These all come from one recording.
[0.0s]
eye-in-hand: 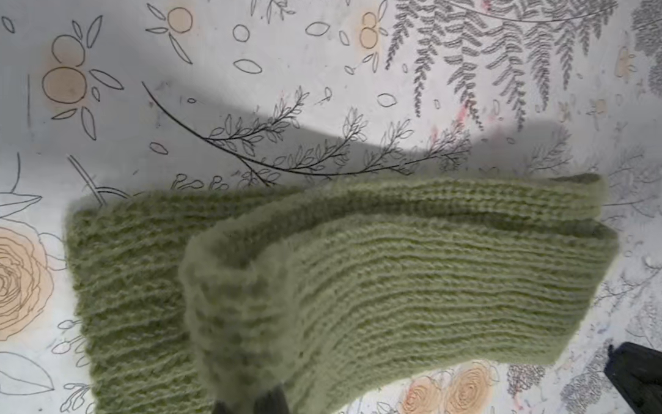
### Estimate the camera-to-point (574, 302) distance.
24.8 cm

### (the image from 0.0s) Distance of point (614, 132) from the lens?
29.4 cm

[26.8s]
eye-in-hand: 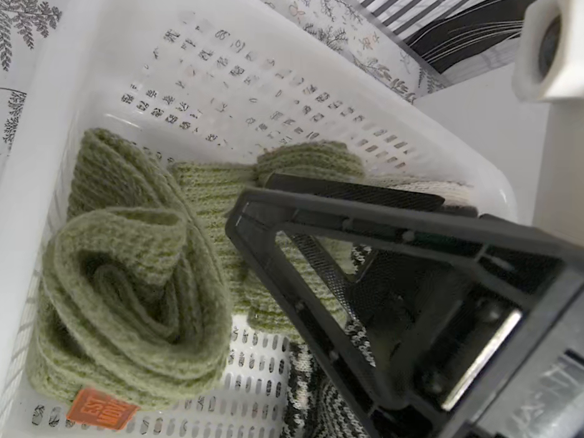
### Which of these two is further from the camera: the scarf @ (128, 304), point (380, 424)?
the scarf @ (128, 304)

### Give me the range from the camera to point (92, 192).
18.5 cm

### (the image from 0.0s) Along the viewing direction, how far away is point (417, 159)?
20.8 cm

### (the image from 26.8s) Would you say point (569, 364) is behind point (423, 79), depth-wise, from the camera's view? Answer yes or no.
no

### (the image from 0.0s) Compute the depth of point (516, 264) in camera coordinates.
22.2 cm

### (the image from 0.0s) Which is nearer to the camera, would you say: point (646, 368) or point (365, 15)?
point (365, 15)

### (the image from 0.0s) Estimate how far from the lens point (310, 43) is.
15.7 cm

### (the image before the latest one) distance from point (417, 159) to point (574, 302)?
11.1 cm

